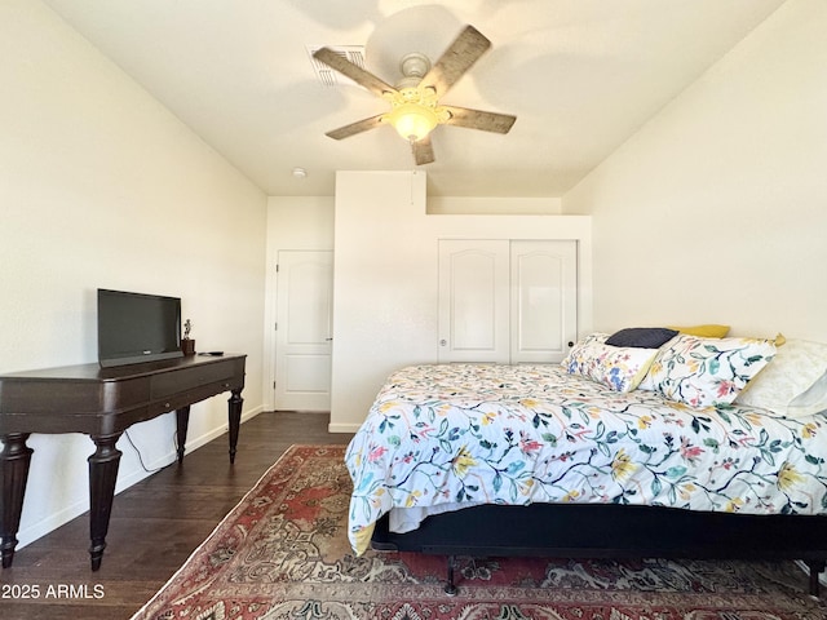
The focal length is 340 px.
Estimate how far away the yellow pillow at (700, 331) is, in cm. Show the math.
Edges: (669, 328), (730, 331)
True size ≈ 34.3 cm
Apparent size = √((730 - 669)² + (331 - 328)²) = 61 px
Distance = focal length × true size / apparent size = 340 × 34.3 / 61 = 191.2 cm
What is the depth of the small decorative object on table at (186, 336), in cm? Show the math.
Edges: (188, 319), (188, 356)
True size ≈ 27.8 cm
Apparent size = 356 - 319 = 37 px
Distance = focal length × true size / apparent size = 340 × 27.8 / 37 = 255.5 cm
